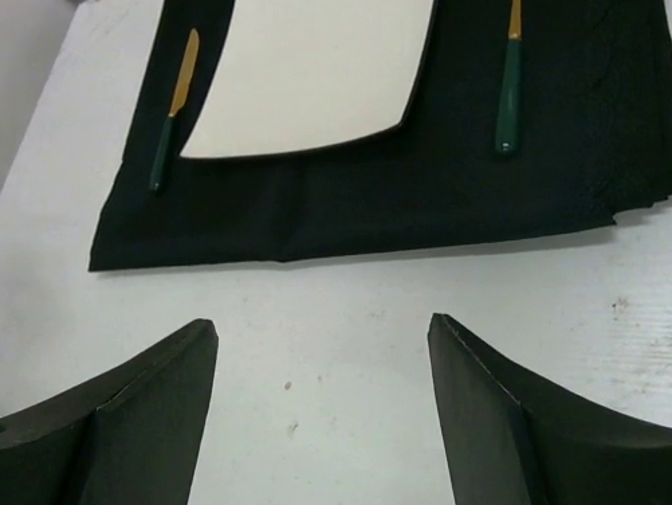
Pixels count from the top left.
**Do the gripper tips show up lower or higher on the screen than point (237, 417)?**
higher

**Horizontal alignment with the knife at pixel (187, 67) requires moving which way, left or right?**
left

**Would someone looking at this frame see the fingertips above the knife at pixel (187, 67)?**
no

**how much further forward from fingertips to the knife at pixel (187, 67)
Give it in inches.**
roughly 15.3in

